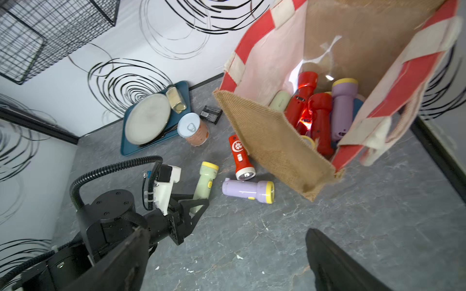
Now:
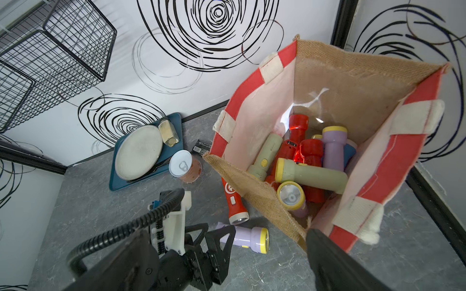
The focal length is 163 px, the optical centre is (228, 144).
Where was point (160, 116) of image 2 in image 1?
[167, 84]
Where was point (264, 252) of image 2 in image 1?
[270, 202]
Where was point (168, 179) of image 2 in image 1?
[176, 143]
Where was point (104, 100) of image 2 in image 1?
[113, 66]
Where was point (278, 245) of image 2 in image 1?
[283, 198]
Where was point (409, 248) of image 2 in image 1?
[412, 195]
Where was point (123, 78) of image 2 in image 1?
[131, 41]
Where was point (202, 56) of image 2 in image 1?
[209, 15]
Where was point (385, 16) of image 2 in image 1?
out of view
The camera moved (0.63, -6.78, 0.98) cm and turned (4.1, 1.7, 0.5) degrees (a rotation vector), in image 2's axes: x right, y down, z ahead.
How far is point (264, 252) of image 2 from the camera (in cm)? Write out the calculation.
Same point in image 1: (270, 202)
Lens distortion: small, but non-square pixels can throw off triangulation
Depth by eye ≈ 33.3 cm
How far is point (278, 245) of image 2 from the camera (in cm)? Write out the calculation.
Same point in image 1: (283, 198)
Lens distortion: small, but non-square pixels can throw off triangulation
Depth by eye ≈ 36.0 cm
